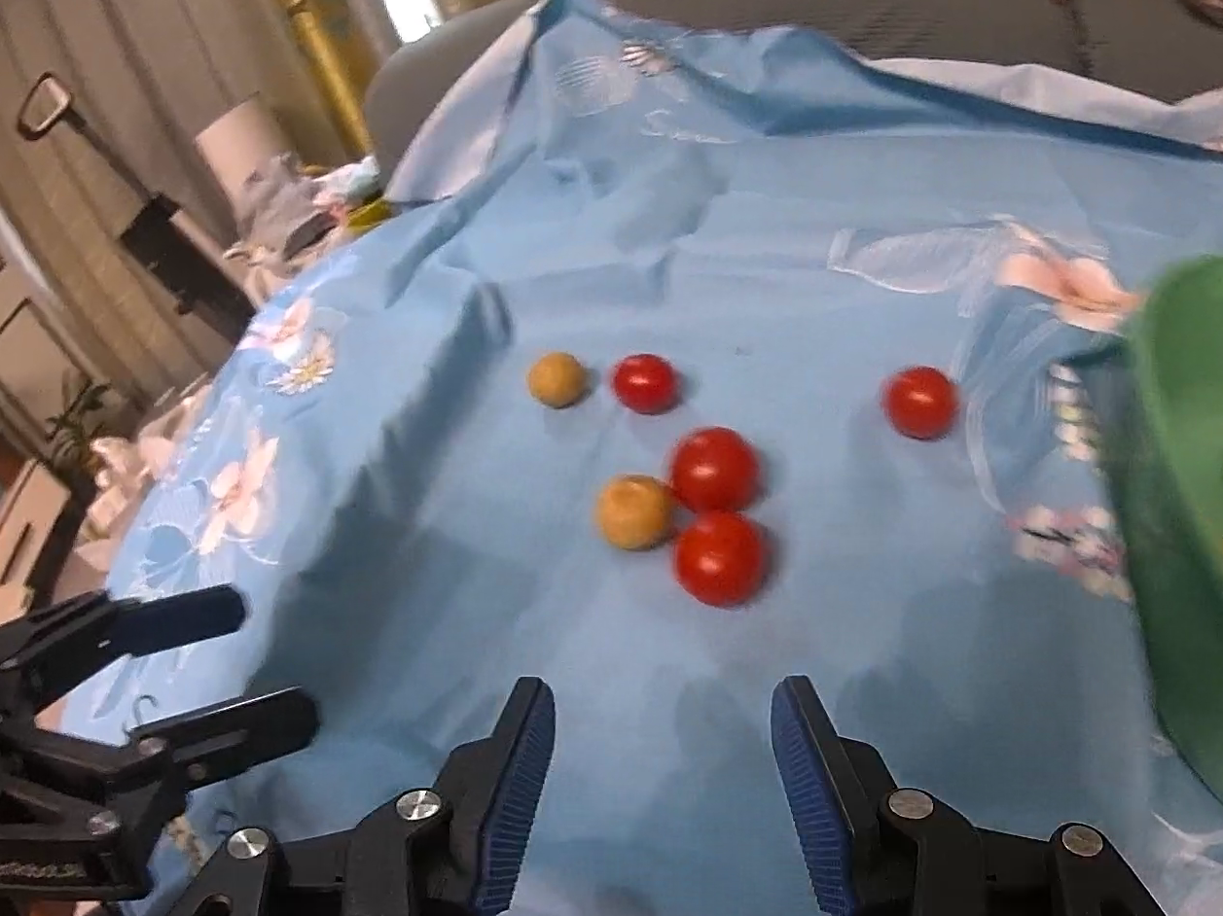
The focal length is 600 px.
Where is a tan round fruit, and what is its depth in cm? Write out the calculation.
Pixel: (635, 510)
Edge pixels: (594, 507), (673, 519)
Size in pixels = √((673 - 594)² + (519 - 507)²) = 80 px
Physical size ≈ 2.7 cm
Depth = focal length × physical size / size in pixels = 600 × 2.7 / 80 = 20.2 cm
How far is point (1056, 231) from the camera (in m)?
0.249
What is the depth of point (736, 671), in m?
0.175
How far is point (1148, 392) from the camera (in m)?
0.103
